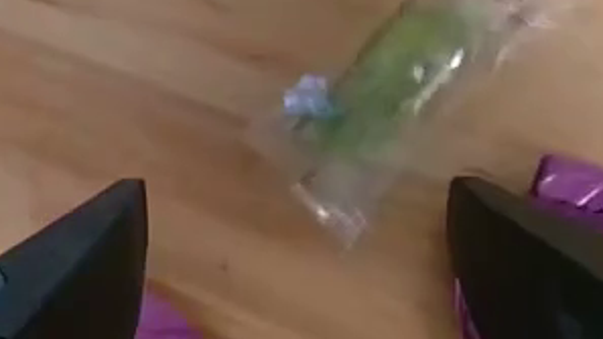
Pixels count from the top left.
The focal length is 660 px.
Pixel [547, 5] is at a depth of 15.8 centimetres.
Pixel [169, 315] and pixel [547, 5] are 12.2 centimetres apart.
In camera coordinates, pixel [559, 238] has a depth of 8.5 centimetres.
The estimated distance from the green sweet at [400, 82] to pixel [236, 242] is 5.9 centimetres.
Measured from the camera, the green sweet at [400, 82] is 16.4 centimetres away.
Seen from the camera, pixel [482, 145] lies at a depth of 16.6 centimetres.
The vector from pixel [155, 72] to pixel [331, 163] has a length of 5.1 centimetres.
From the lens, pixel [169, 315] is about 17.5 centimetres away.
